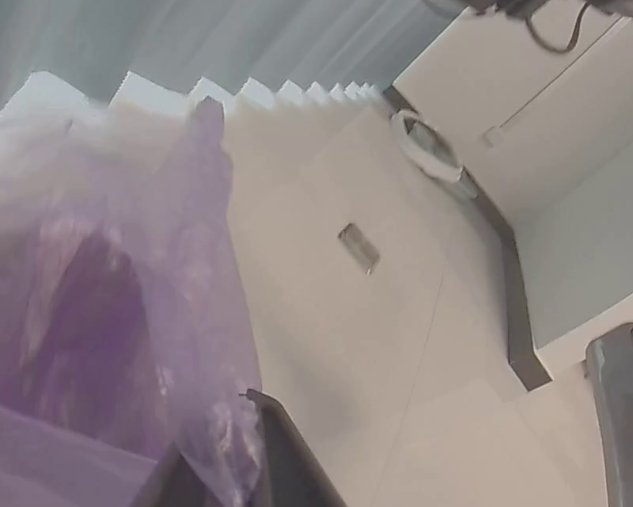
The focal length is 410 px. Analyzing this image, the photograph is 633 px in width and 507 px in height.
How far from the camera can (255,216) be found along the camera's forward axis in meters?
0.765

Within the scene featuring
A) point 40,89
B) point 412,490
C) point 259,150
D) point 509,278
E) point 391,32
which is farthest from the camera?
point 509,278

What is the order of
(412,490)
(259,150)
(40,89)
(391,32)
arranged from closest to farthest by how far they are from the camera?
(40,89) < (412,490) < (259,150) < (391,32)

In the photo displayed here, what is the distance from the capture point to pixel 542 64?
5.628 feet

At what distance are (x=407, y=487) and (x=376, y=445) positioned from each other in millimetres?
94

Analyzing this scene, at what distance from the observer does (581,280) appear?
1305mm

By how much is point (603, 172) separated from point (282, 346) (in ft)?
6.091

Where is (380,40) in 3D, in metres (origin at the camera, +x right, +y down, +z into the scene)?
(0.244, -0.710, 1.296)

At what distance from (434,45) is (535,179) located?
81.0 cm

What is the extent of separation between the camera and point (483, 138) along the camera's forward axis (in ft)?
6.365

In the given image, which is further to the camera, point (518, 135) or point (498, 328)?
point (518, 135)

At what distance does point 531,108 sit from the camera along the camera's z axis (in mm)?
1819

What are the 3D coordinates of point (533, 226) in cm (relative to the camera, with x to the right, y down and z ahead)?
(105.3, -10.6, 192.5)

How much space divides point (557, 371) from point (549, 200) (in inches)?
41.10

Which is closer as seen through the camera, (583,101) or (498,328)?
(498,328)

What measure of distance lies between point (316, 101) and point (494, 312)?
3.062 feet

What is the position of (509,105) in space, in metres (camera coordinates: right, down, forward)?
(0.945, -0.667, 1.843)

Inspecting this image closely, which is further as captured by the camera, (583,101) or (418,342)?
(583,101)

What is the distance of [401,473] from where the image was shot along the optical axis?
0.666 m

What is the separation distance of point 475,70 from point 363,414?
172.8cm

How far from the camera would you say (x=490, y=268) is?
5.383ft

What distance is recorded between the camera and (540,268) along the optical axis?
5.191 feet

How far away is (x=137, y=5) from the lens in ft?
1.490
